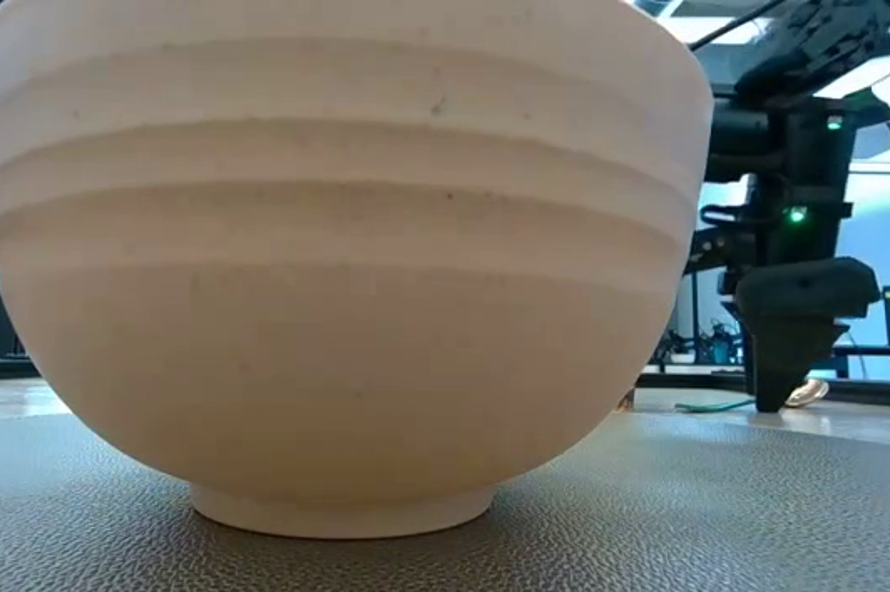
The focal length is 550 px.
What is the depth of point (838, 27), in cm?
34.1
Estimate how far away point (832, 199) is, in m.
0.354
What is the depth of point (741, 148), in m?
0.353
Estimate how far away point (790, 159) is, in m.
0.359
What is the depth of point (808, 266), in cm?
36.0
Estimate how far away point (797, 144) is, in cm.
35.6
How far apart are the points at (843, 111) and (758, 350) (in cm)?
16.1
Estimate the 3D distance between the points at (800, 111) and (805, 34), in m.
0.047
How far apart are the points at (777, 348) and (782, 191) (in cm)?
10.5
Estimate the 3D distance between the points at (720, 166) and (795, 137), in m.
0.050
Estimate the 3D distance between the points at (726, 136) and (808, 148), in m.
0.055
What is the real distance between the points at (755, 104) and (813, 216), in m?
0.082
